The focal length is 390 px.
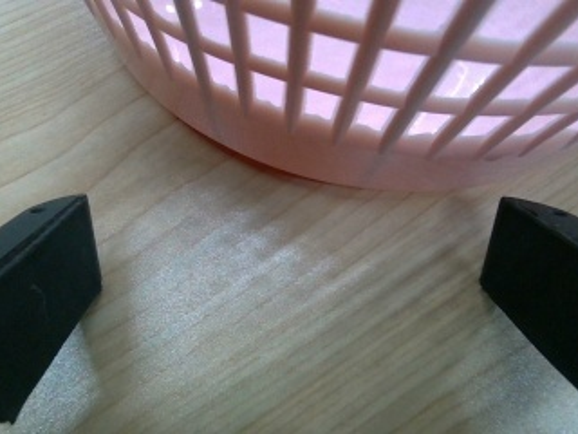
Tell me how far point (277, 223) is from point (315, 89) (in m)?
0.044

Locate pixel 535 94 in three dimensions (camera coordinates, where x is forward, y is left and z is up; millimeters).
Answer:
(62, -38, 19)

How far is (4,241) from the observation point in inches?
2.40

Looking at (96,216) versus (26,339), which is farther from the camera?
(96,216)

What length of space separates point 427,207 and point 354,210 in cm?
2.0

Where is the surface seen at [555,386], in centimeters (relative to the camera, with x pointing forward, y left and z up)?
(9.3, -6.1, -3.9)

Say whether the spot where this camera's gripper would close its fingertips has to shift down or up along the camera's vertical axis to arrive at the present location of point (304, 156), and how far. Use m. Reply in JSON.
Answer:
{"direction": "up", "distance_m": 0.020}

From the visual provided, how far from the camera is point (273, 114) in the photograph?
0.077 meters

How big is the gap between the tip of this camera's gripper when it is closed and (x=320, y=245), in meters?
0.012

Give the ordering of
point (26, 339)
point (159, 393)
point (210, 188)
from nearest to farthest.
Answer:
1. point (26, 339)
2. point (159, 393)
3. point (210, 188)

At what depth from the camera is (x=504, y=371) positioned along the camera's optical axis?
9.3 centimetres

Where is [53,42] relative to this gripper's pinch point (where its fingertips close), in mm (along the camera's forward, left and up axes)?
(8, 80, 63)

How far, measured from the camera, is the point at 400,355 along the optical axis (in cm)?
9.3

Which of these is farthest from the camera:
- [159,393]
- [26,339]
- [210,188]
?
[210,188]

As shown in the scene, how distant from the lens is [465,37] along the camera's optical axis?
0.159 feet

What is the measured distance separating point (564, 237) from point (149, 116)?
0.104 meters

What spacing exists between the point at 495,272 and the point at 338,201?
4.0cm

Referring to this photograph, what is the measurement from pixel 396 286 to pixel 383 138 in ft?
0.135

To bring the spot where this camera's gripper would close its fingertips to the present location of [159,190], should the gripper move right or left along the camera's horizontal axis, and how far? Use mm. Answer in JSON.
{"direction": "left", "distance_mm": 38}

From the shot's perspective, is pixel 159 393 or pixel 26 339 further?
pixel 159 393

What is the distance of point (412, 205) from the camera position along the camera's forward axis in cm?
10.8

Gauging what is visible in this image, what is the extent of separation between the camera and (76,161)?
10.6 cm

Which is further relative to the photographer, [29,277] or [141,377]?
[141,377]

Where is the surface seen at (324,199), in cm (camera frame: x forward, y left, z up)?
(10.7, -0.9, 0.5)

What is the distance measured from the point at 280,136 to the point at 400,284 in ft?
0.156

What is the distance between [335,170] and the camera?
93 millimetres

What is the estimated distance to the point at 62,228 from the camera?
0.069 m
